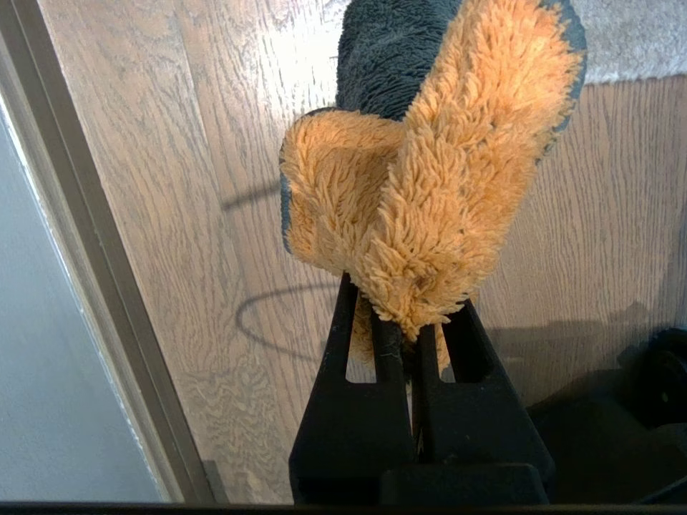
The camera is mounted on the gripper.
[request] Please report the distance between the lens and the floor @ (182, 178).
[reply] 50 centimetres
[request] Distance of the surface at (496, 314) from the lens?
[reply] 55 centimetres
[request] What distance separates the surface at (55, 187) from the camera?
[reply] 44 centimetres
[request] Compute the depth of the surface at (84, 156) in camera coordinates.
[reply] 48 centimetres
